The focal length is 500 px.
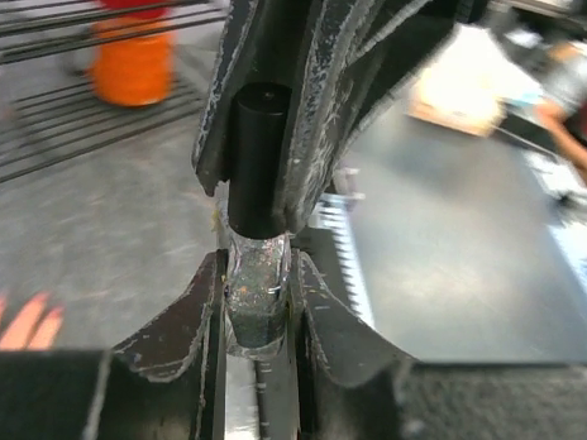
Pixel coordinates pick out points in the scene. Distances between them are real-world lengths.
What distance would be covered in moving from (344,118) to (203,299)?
0.176 feet

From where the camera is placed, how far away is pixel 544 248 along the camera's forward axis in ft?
2.263

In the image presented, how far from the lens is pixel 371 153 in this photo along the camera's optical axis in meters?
0.682

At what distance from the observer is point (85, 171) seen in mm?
505

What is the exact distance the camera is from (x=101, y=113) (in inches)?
21.90

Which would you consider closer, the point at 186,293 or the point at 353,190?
the point at 186,293

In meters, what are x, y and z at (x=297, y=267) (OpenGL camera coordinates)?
(0.001, -0.013, -0.137)

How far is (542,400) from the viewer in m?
0.034

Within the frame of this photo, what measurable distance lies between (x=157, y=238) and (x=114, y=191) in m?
0.070

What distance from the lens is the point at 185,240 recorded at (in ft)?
1.636

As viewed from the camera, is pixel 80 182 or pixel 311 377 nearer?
pixel 311 377

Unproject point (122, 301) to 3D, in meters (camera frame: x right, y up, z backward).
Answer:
(-0.154, -0.073, -0.438)

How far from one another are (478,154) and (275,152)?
729 millimetres

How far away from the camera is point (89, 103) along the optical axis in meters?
0.559

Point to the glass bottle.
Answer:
(257, 302)

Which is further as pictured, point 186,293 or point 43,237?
point 43,237

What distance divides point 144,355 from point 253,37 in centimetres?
6.6

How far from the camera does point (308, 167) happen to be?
108 mm
